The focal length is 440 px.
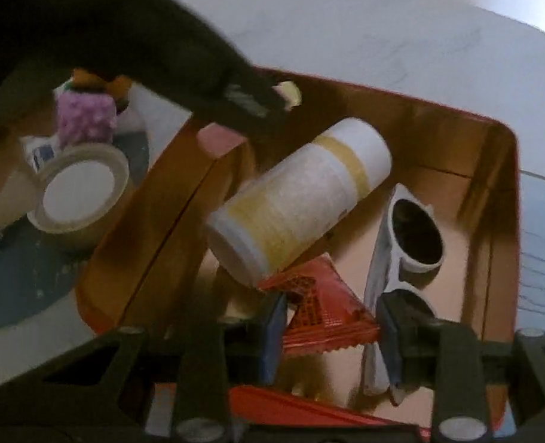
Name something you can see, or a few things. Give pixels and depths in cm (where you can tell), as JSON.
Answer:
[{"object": "bottle", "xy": [298, 194], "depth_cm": 21.7}, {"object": "sunglasses", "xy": [412, 245], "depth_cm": 23.1}, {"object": "tape roll", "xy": [80, 191], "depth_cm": 27.1}, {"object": "tin", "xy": [504, 209]}, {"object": "red packet", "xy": [325, 308], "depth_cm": 14.2}, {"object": "purple toy", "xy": [84, 116], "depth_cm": 28.9}]

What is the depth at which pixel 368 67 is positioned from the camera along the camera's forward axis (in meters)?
0.370

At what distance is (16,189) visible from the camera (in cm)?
12.0

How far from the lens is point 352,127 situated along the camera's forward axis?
0.243 m

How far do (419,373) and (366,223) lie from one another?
0.184 m

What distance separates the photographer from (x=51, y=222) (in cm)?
25.5

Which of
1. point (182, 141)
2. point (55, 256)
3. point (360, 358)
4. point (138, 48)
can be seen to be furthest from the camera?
point (55, 256)

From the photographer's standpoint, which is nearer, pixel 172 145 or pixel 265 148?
pixel 172 145

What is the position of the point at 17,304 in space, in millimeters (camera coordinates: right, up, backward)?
(-161, -53, -243)

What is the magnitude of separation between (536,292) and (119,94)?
0.334 m

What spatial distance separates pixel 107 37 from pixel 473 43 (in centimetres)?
41.5

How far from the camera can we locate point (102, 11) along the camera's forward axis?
3.33 inches

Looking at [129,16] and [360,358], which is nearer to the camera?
[129,16]

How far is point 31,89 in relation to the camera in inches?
4.37

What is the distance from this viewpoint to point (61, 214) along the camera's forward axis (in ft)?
0.852

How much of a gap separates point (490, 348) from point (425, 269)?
13.7 centimetres

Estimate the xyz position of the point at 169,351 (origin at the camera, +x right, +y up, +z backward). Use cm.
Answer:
(-2.2, -2.8, -9.1)

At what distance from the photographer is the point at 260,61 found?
1.251 feet
